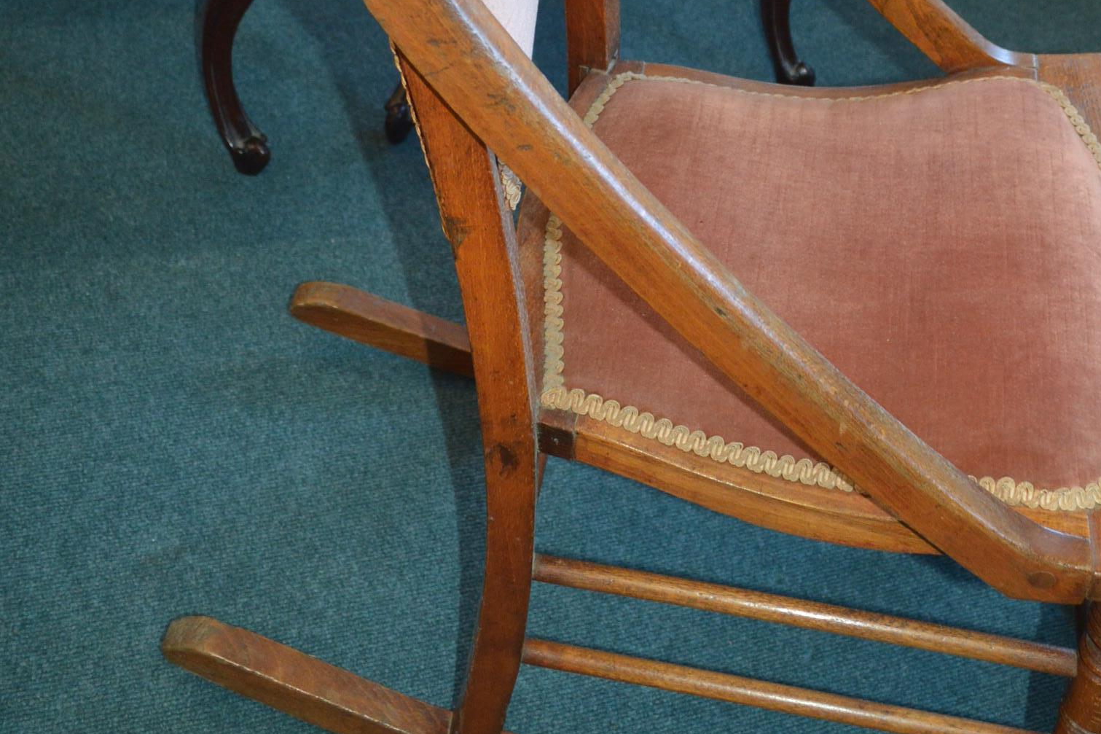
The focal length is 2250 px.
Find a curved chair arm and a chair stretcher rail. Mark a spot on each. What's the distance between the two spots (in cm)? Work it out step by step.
Curved chair arm: pixel (653, 233), depth ~ 115.9 cm
Chair stretcher rail: pixel (805, 612), depth ~ 138.3 cm
Difference across the image ~ 26.7 cm
Depth difference = 138.3 - 115.9 = 22.4 cm
Straight-line distance = sqrt(difference across the image**2 + depth difference**2) = sqrt(26.7**2 + 22.4**2) = 34.9 cm
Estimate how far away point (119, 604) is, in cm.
155.1
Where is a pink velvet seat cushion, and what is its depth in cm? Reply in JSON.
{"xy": [877, 277], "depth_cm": 137.6}
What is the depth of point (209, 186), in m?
1.893
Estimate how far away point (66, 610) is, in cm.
153.9
